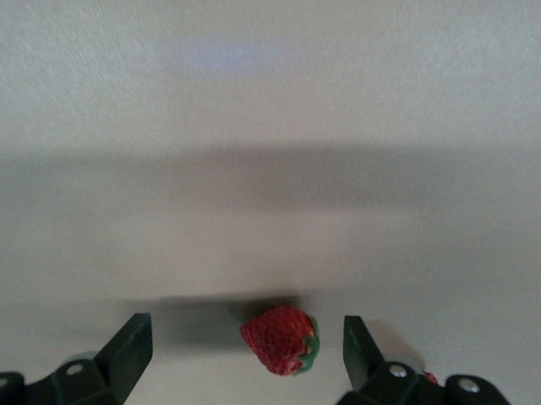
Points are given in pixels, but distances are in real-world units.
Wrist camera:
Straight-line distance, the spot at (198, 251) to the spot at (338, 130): 8.9 centimetres.
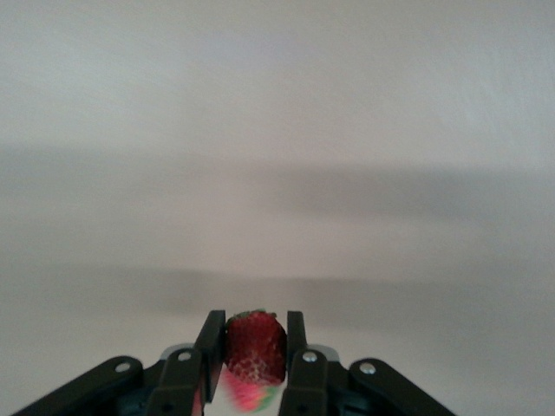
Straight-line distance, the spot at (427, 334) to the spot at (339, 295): 7.2 centimetres.
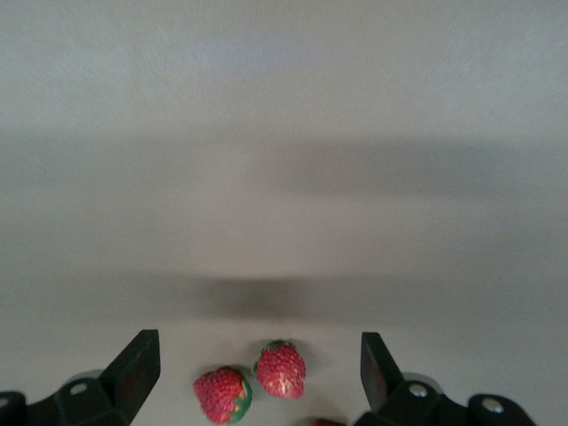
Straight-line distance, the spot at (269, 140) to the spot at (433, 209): 10.2 centimetres.
